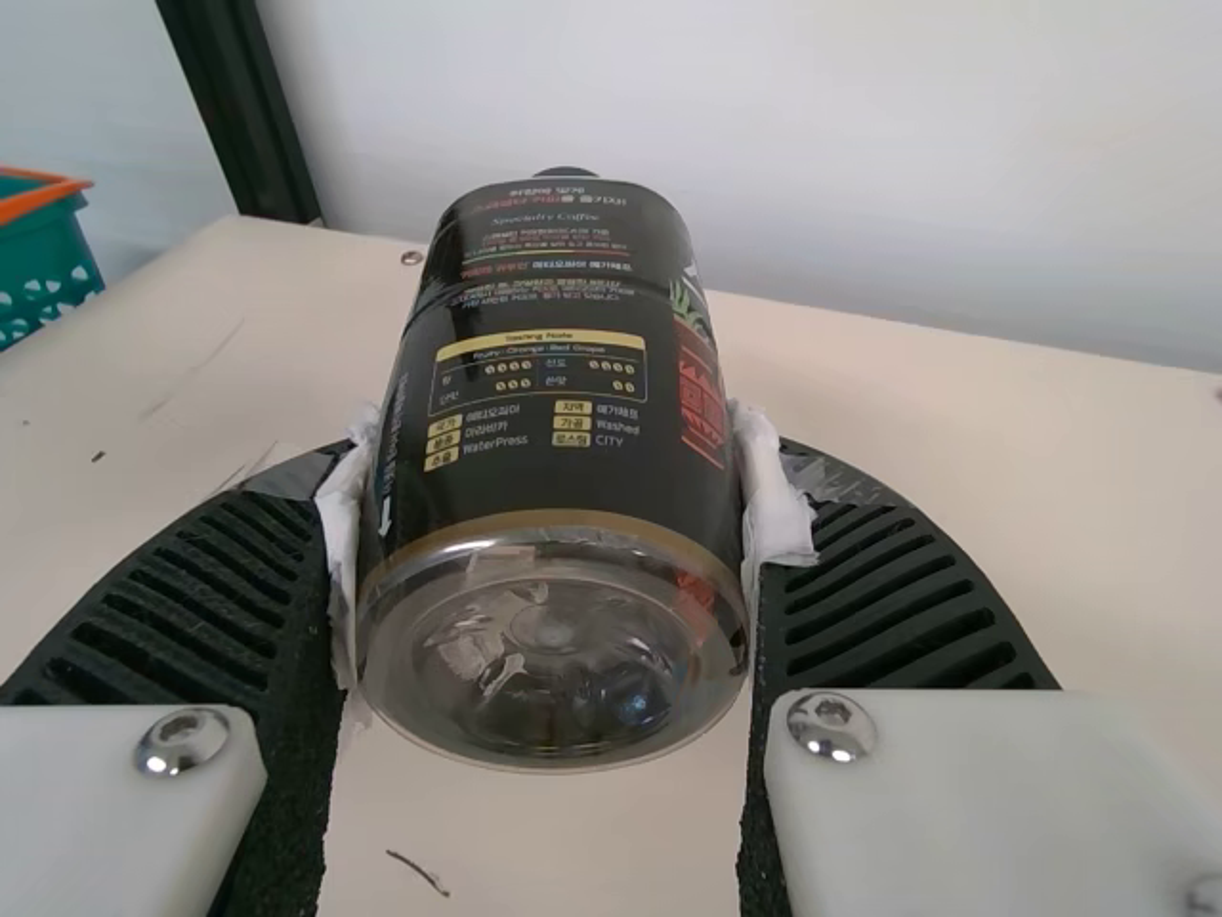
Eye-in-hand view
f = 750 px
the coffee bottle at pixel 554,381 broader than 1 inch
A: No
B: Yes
B
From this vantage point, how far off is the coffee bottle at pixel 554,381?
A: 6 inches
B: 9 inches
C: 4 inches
C
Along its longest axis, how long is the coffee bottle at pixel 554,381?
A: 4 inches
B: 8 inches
A
